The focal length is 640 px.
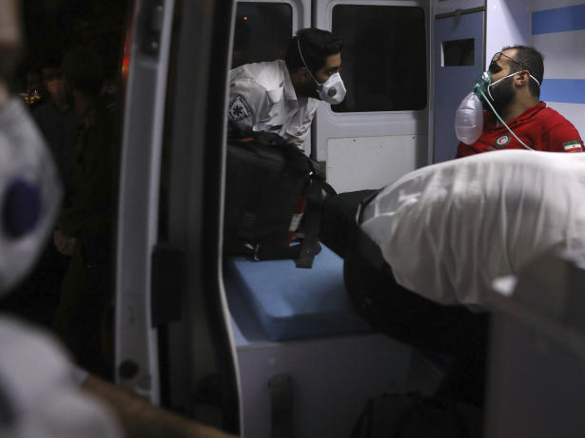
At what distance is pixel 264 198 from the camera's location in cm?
253

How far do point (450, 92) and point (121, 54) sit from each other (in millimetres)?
3852

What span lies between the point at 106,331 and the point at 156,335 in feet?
0.54

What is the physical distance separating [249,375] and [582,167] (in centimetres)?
115

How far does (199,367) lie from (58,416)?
1030 millimetres

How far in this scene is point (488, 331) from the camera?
5.76 feet

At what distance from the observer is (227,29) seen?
1.26 m

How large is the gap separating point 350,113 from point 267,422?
3293 mm

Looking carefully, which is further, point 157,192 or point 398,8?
point 398,8

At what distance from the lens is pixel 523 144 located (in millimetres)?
3357

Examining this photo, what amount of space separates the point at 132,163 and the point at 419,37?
4.22 metres

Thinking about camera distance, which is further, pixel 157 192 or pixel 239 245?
pixel 239 245

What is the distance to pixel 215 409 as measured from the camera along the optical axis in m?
1.50

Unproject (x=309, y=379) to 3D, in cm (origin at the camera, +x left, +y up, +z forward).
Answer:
(-5, -51, 205)

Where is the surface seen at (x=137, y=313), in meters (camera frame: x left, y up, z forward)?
(0.31, -0.19, 1.29)

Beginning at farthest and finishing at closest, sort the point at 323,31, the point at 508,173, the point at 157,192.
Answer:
the point at 323,31 > the point at 508,173 > the point at 157,192

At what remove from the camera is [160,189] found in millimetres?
1311

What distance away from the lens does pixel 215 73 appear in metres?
1.27

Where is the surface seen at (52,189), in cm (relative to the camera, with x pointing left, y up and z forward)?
(23, 3, 62)

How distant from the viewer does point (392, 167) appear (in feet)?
16.9

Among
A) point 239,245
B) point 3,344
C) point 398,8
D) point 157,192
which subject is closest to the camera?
point 3,344

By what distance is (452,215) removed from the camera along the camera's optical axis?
1.53 meters
